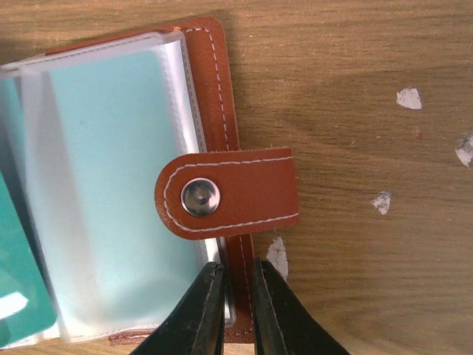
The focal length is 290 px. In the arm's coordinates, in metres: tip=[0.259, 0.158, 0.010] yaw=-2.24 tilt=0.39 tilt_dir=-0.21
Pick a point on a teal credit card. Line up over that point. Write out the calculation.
Teal credit card: pixel (26, 312)
Spot straight below the gripper: (239, 278)
Error right in the image ≈ -0.069 m
Error up in the image ≈ -0.010 m
Image right, in the arm's axes = (cos(yaw), sin(yaw)) = (cos(-2.24), sin(-2.24)) = (-0.620, -0.784)
Image up, in the arm's axes = (-sin(yaw), cos(yaw)) = (0.784, -0.620)
Move = error right · image right + error up · image up = -0.069 · (-0.620, -0.784) + (-0.010) · (0.784, -0.620) = (0.035, 0.060) m
Target = tip + move = (0.259, 0.158) + (0.035, 0.060) = (0.294, 0.218) m
Length of the move = √(0.035² + 0.060²) = 0.069 m
Lined up before moving (within 0.02 m)? 0.069 ≥ 0.02, so no
